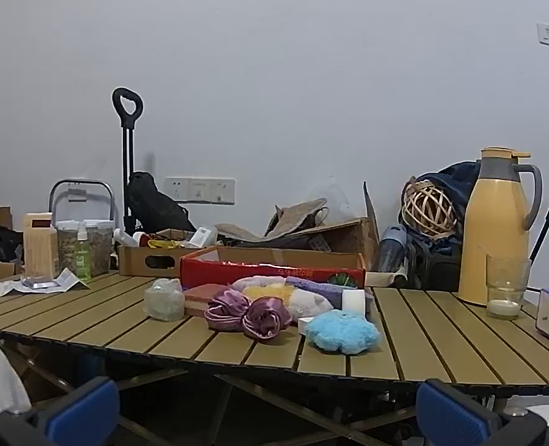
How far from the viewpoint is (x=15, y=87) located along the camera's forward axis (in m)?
1.671

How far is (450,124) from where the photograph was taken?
1.469 m

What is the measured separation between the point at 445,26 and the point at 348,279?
1.184 meters

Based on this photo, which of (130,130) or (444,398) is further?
(130,130)

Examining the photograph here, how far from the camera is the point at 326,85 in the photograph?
1526 mm

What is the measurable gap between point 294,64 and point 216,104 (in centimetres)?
30.7

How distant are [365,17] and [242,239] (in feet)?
3.104

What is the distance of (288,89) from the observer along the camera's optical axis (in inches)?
60.75

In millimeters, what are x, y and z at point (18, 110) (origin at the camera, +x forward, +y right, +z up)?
(1674, -1065, 499)

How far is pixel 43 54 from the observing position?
1.653 meters

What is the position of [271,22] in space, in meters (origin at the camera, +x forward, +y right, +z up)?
(1.543, -0.011, 0.725)

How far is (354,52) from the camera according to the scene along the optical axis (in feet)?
4.950

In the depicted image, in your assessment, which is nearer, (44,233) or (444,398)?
(444,398)

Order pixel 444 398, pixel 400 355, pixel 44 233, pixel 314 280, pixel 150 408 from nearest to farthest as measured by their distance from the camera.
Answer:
pixel 444 398
pixel 400 355
pixel 150 408
pixel 314 280
pixel 44 233

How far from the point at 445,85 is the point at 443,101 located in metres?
0.061

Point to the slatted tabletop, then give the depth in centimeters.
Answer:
(453,341), 58.5 centimeters

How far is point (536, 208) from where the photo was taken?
2.478ft

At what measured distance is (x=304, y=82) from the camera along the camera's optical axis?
153.4cm
